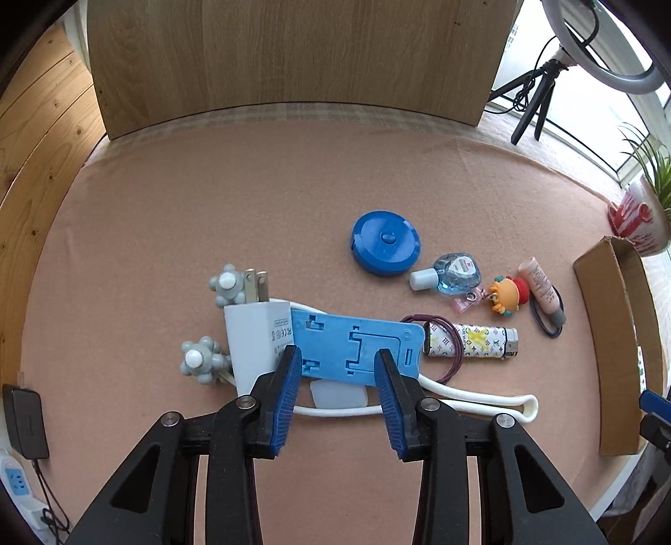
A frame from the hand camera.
**Question:** How far off is the white charger at (256, 338) from whoever took this picture, in centimeters?
**Answer:** Somewhere near 11.4 centimetres.

**Question:** How far off is the pink cloth at (252, 189) from whoever took this picture, in centimeters?
**Answer:** Somewhere near 19.2 centimetres.

**Question:** How far off is the surface at (364, 349) from whoever took this picture, in centimeters?
**Answer:** Somewhere near 13.0 centimetres.

**Question:** How far off is the white massage roller at (483, 398) from whoever took this picture, in centimeters?
**Answer:** Somewhere near 14.4 centimetres.

**Question:** How far off is the blue phone stand at (355, 348) from whoever took this picture, in centimeters?
**Answer:** Somewhere near 13.1 centimetres.

**Question:** How far off is the surface at (167, 233) from whoever took this picture, in centimeters?
**Answer:** Somewhere near 16.9 centimetres.

**Question:** What depth does the camera see the surface at (494, 198) at, in centimeters?
**Answer:** I'd estimate 22.7 centimetres.

**Question:** depth of the surface at (415, 95)
(Unit: centimeters)
**Answer:** Its depth is about 25.7 centimetres.

